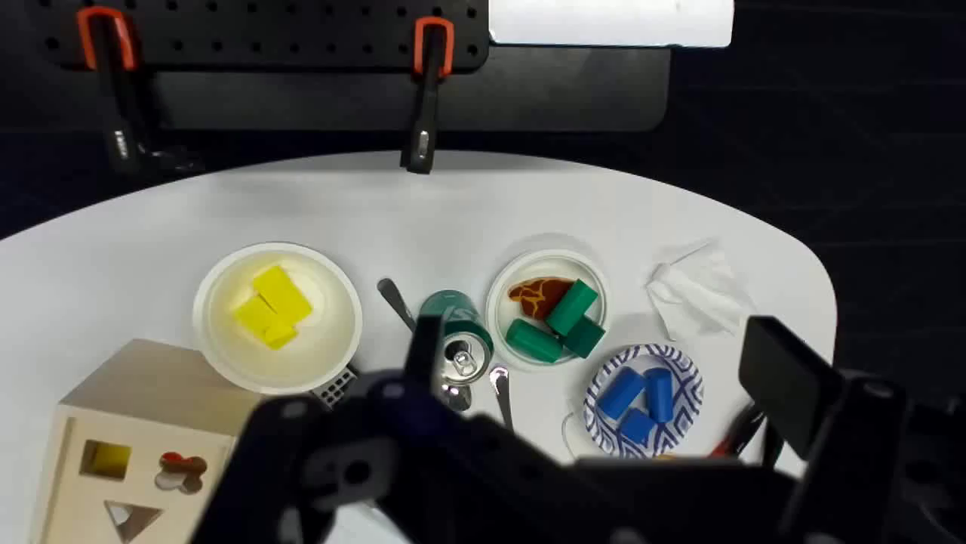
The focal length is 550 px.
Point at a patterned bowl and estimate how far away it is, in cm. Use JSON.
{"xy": [687, 394], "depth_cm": 71.0}
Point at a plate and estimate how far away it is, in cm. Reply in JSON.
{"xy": [495, 313], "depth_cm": 63.7}
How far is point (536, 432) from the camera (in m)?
0.693
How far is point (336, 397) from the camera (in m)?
0.619
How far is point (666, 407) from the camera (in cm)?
70.0
